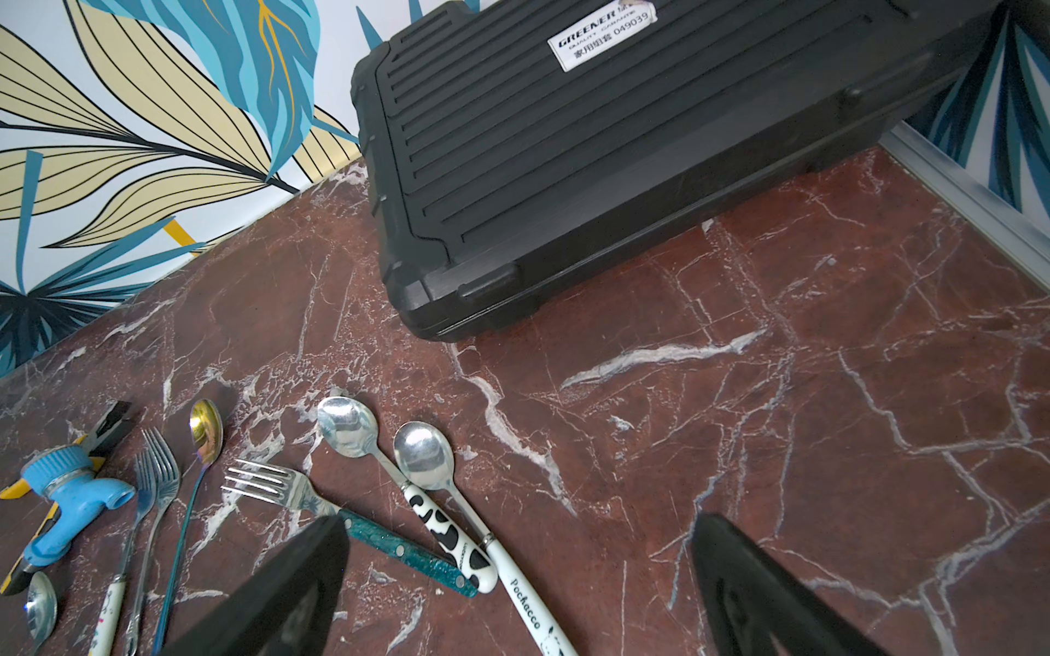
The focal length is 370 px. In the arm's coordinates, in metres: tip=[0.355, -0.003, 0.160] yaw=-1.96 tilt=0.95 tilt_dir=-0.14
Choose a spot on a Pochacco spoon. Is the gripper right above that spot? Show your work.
Pochacco spoon: pixel (509, 570)
Going straight down, the gripper lands at: (597, 520)
Error right in the picture ≈ -0.052 m
Error up in the picture ≈ -0.024 m
Picture right, in the arm's axes = (cos(yaw), sin(yaw)) = (cos(-1.96), sin(-1.96)) = (-0.379, -0.925)
Picture up, in the arm's axes = (-sin(yaw), cos(yaw)) = (0.925, -0.379)
Move = error right * picture right + error up * picture up = -0.052 * (-0.379, -0.925) + (-0.024) * (0.925, -0.379) = (-0.002, 0.057) m
Target = tip + move = (0.355, -0.003) + (-0.002, 0.057) = (0.353, 0.054) m
Distance to move = sqrt((-0.002)^2 + 0.057^2) = 0.057 m
Lined up (within 0.02 m)? 0.057 >= 0.02, so no
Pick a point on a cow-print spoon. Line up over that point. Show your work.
Cow-print spoon: pixel (437, 514)
Going straight down, the gripper lands at: (597, 520)
Error right in the picture ≈ -0.102 m
Error up in the picture ≈ 0.003 m
Picture right, in the arm's axes = (cos(yaw), sin(yaw)) = (cos(-1.96), sin(-1.96)) = (-0.379, -0.925)
Picture up, in the arm's axes = (-sin(yaw), cos(yaw)) = (0.925, -0.379)
Move = error right * picture right + error up * picture up = -0.102 * (-0.379, -0.925) + 0.003 * (0.925, -0.379) = (0.041, 0.093) m
Target = tip + move = (0.355, -0.003) + (0.041, 0.093) = (0.396, 0.090) m
Distance to move = sqrt(0.041^2 + 0.093^2) = 0.102 m
Lined up before the move (within 0.02 m)? 0.102 >= 0.02, so no
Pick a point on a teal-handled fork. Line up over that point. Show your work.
Teal-handled fork: pixel (374, 530)
Going straight down, the gripper lands at: (597, 520)
Error right in the picture ≈ -0.150 m
Error up in the picture ≈ -0.008 m
Picture right, in the arm's axes = (cos(yaw), sin(yaw)) = (cos(-1.96), sin(-1.96)) = (-0.379, -0.925)
Picture up, in the arm's axes = (-sin(yaw), cos(yaw)) = (0.925, -0.379)
Move = error right * picture right + error up * picture up = -0.150 * (-0.379, -0.925) + (-0.008) * (0.925, -0.379) = (0.049, 0.142) m
Target = tip + move = (0.355, -0.003) + (0.049, 0.142) = (0.404, 0.139) m
Distance to move = sqrt(0.049^2 + 0.142^2) = 0.150 m
Lined up before the move (within 0.02 m)? 0.150 >= 0.02, so no
